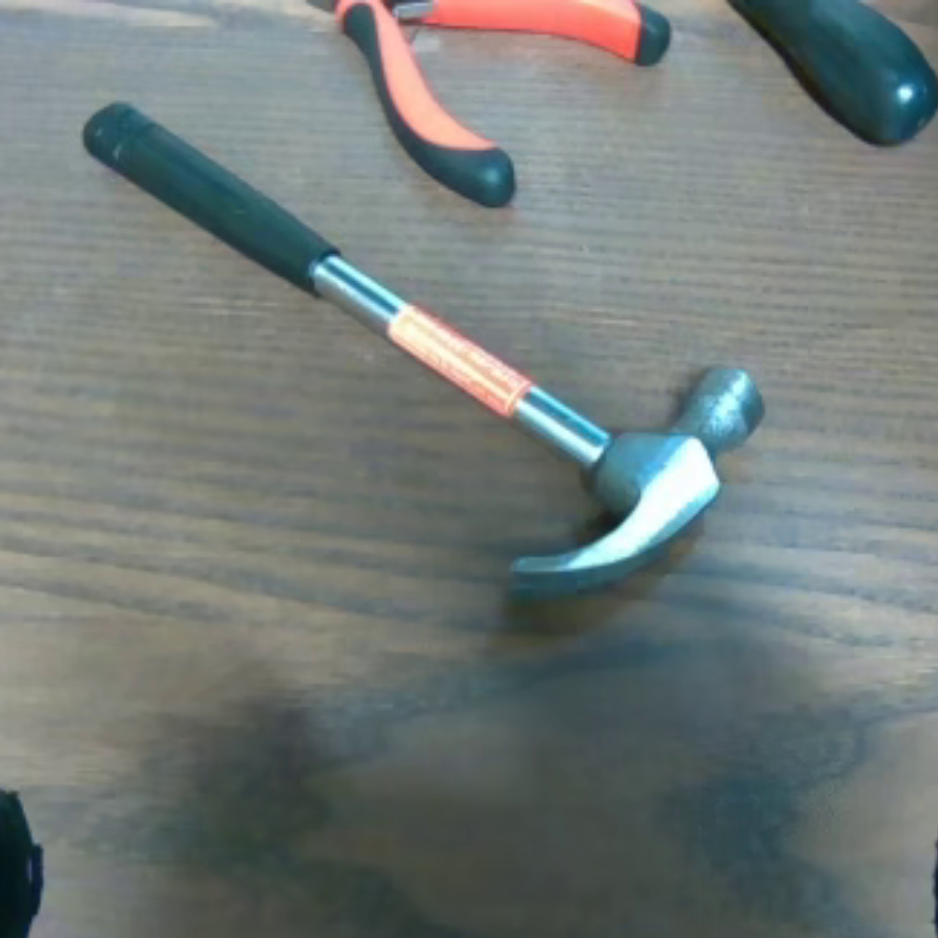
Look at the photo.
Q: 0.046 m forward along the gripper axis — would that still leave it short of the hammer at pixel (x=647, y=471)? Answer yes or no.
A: Yes.
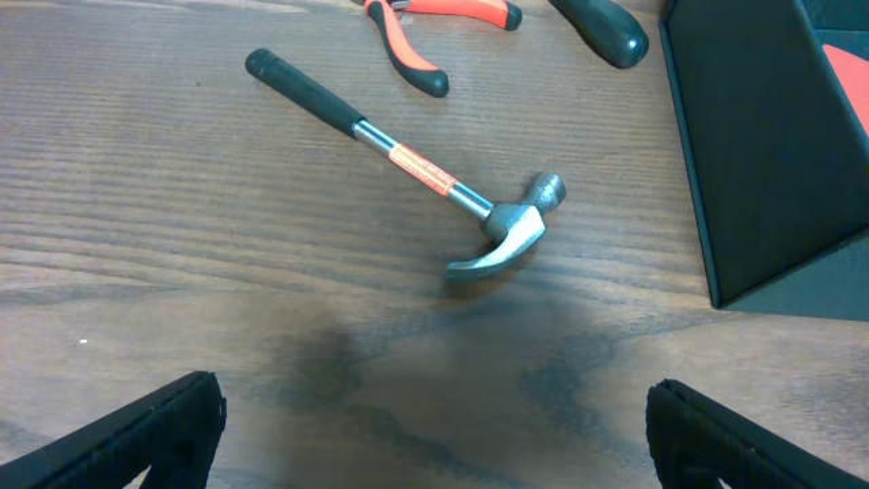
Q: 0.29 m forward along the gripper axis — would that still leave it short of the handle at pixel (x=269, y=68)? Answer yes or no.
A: No.
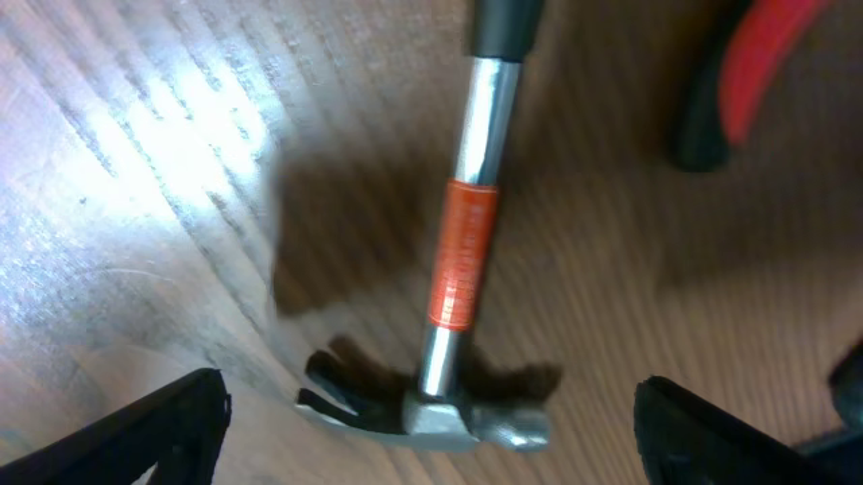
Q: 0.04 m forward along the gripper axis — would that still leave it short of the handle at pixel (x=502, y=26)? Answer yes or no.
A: No.
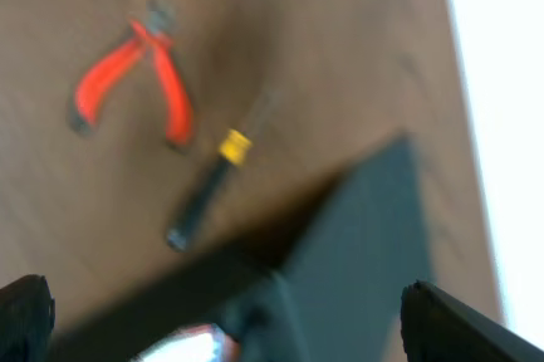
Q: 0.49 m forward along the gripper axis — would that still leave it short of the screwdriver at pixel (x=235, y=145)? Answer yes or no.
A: No.
